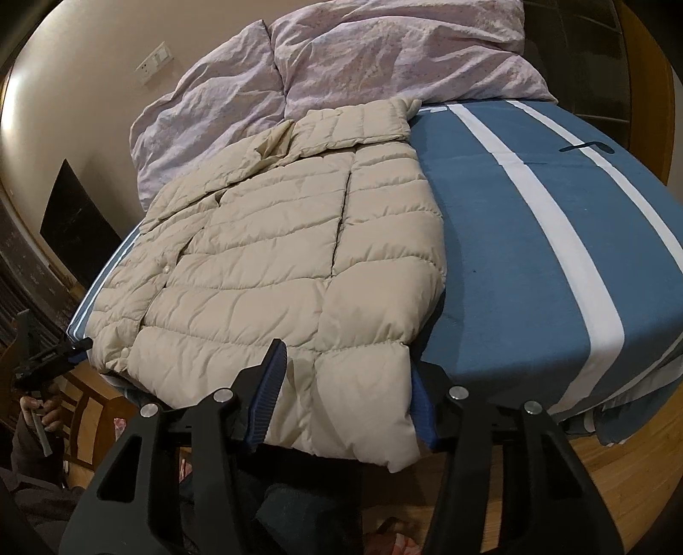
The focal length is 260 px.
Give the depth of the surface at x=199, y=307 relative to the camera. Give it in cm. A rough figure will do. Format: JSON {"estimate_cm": 18}
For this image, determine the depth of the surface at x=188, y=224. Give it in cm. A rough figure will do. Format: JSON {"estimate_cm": 29}
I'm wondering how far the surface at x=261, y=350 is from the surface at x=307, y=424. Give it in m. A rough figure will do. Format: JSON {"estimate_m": 0.05}
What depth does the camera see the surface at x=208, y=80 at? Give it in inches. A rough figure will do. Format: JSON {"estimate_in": 19}
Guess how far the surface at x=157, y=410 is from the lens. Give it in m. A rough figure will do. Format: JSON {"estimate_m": 0.06}
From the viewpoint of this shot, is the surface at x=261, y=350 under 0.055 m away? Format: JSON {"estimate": false}
